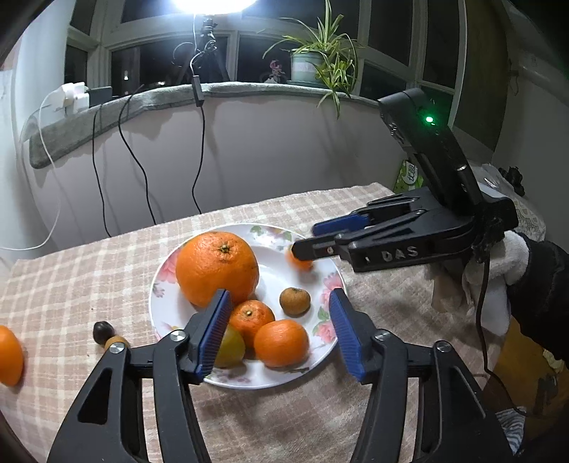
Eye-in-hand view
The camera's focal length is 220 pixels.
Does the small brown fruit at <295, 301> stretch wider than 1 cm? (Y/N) Y
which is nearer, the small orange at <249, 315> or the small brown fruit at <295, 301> the small orange
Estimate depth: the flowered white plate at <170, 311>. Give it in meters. around 0.163 m
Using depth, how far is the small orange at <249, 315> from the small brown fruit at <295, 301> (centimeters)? around 4.6 cm
